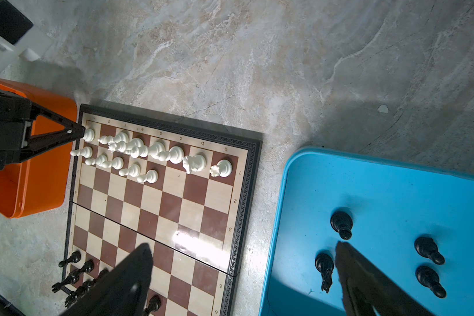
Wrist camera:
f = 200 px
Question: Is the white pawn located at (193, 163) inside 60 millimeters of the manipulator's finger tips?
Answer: no

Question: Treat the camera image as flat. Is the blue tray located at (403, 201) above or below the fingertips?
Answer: above

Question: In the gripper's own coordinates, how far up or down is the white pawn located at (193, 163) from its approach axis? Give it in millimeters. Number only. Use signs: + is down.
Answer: 29

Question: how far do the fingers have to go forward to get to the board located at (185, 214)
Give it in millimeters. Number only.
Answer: 117

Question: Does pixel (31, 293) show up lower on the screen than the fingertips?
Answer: yes

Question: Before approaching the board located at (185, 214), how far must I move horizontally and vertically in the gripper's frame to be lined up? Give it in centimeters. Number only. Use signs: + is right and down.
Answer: [-6.7, 9.5]

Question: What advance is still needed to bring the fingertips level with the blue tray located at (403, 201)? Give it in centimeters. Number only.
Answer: 7.4

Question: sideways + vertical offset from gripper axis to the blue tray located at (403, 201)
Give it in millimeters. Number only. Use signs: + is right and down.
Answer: [149, 39]

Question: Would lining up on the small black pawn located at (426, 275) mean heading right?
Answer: yes

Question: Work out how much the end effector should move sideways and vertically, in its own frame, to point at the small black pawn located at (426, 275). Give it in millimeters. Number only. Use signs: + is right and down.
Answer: [160, 84]

